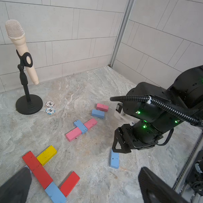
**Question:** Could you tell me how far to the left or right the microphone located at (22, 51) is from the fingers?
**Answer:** 21.2 cm left

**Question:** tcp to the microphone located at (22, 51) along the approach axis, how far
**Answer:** 35.7 cm

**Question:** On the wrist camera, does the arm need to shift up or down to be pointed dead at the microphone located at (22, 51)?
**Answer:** up

